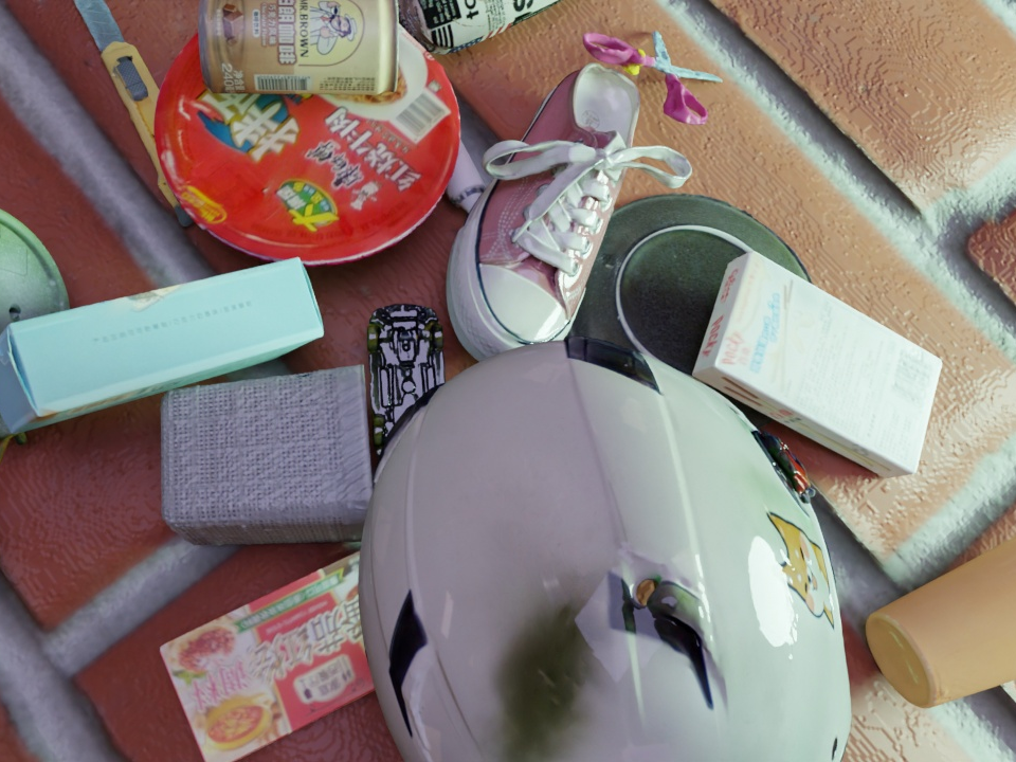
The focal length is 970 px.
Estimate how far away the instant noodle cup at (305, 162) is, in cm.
63.5
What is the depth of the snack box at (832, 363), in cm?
61.6
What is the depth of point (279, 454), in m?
0.514
